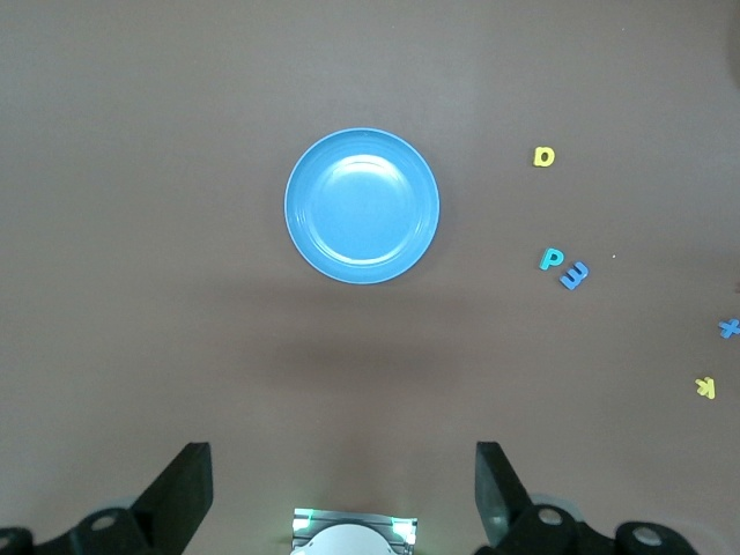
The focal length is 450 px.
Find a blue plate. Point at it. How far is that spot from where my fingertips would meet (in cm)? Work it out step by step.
Where the fingertips would meet: at (345, 451), depth ≈ 16.4 cm
Blue plate: at (361, 193), depth ≈ 58.3 cm
Forward = object depth - fingertip depth = 58.3 - 16.4 = 41.9 cm
Right of the fingertips ≈ -0.6 cm
Down from the fingertips ≈ -17.8 cm
Straight-line distance = √(forward² + right² + down²) = √(41.9² + (-0.6)² + (-17.8)²) = 45.5 cm
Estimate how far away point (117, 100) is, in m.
0.559
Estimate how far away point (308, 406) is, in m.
0.652
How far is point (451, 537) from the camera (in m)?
0.701
